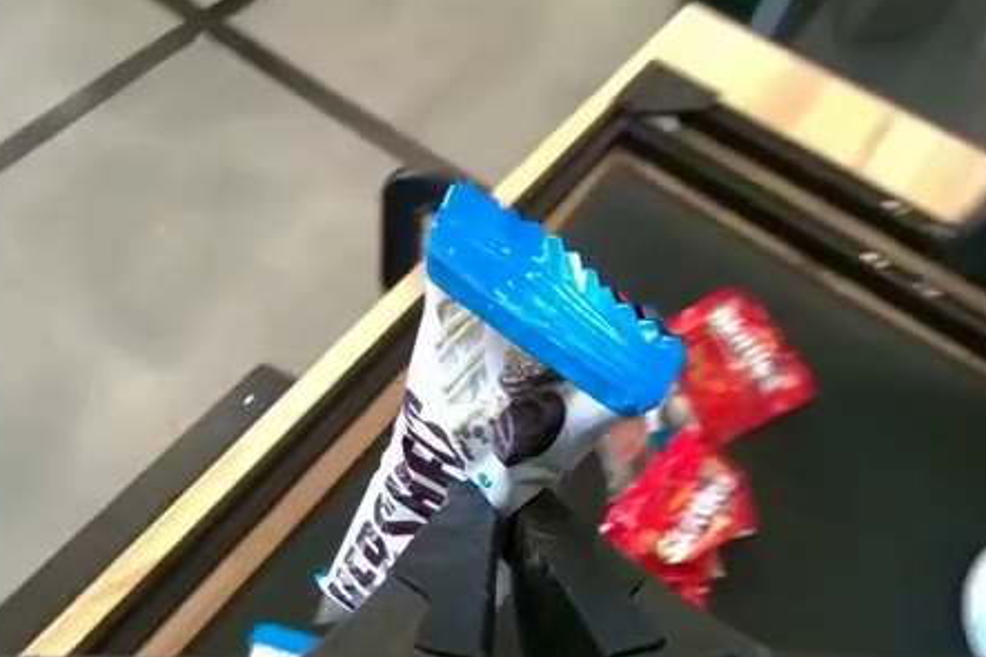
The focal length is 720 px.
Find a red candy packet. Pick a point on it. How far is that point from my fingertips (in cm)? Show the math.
Where the fingertips would meet: pixel (503, 522), depth ~ 11.0 cm
Red candy packet: pixel (746, 381), depth ~ 43.2 cm
Ahead = object depth - fingertip depth = 43.2 - 11.0 = 32.2 cm
Right of the fingertips ~ 17.6 cm
Down from the fingertips ~ -2.7 cm
Distance = sqrt(ahead**2 + right**2 + down**2) = sqrt(32.2**2 + 17.6**2 + (-2.7)**2) = 36.8 cm
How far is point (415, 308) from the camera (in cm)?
45.5
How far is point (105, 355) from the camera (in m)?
1.42
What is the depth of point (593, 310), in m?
0.09
